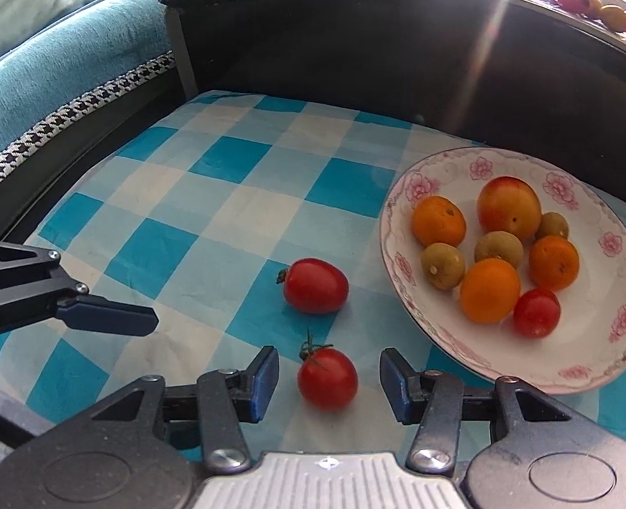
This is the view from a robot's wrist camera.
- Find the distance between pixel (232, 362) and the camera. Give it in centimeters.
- About 18.2 centimeters
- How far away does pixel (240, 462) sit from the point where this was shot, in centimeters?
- About 5.2 centimeters
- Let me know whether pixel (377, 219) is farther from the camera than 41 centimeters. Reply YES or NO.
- NO
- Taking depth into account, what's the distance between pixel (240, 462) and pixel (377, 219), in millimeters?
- About 205 millimeters
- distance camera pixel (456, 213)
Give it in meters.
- About 0.192 meters
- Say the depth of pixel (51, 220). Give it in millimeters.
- About 262 millimeters
